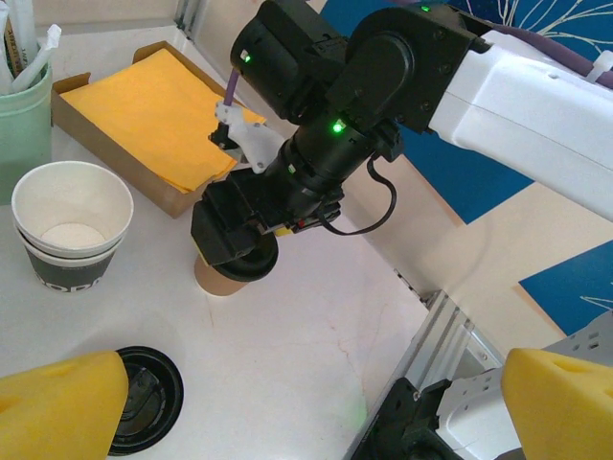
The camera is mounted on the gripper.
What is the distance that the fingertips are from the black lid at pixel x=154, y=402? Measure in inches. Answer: About 12.9 in straight-line.
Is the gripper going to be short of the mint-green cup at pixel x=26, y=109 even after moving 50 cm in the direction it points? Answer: no
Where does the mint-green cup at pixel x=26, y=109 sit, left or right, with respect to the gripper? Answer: From what I can see, left.
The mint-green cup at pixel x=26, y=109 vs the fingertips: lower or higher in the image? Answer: The mint-green cup at pixel x=26, y=109 is higher in the image.
